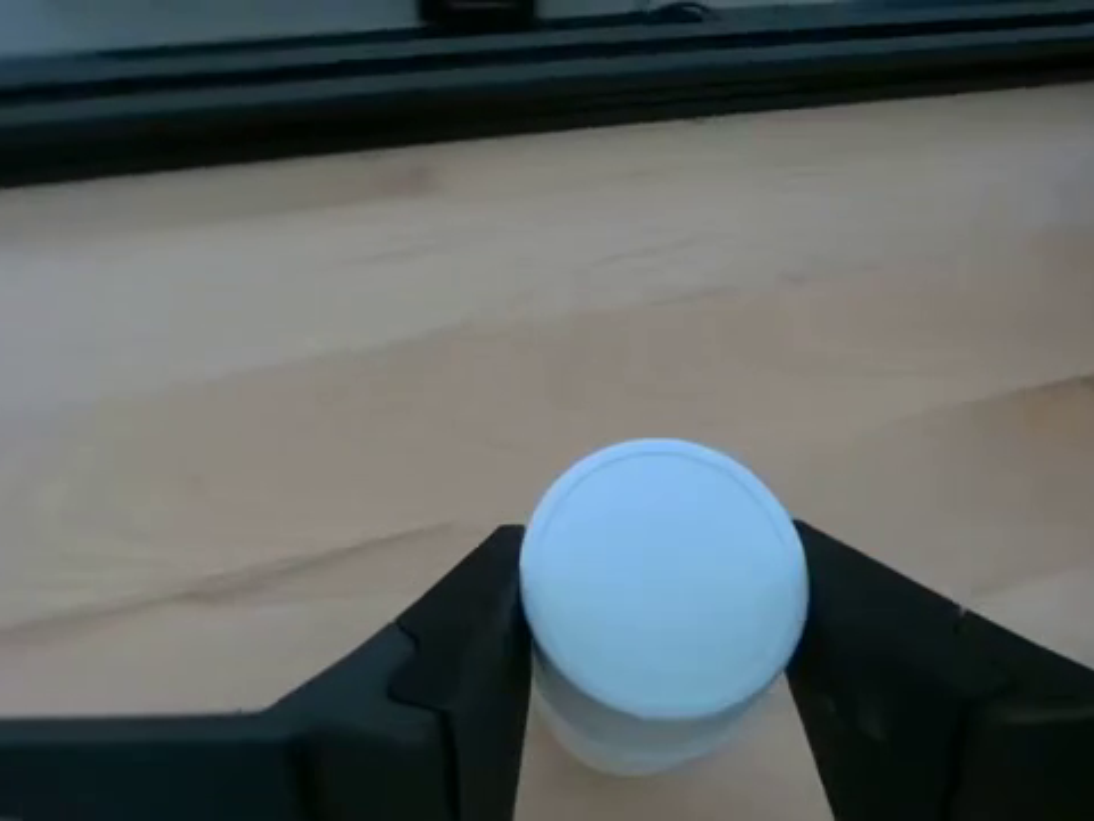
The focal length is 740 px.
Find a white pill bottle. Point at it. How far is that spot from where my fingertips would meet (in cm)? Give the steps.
Where the fingertips would meet: pixel (644, 548), depth ~ 11.0 cm
White pill bottle: pixel (662, 573), depth ~ 8.4 cm
Ahead = object depth - fingertip depth = 8.4 - 11.0 = -2.6 cm
Right of the fingertips ~ 0.0 cm
Down from the fingertips ~ -0.2 cm
Distance = sqrt(ahead**2 + right**2 + down**2) = sqrt((-2.6)**2 + 0.0**2 + (-0.2)**2) = 2.6 cm
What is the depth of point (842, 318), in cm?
20.4
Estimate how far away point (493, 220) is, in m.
0.204
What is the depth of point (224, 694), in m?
0.144
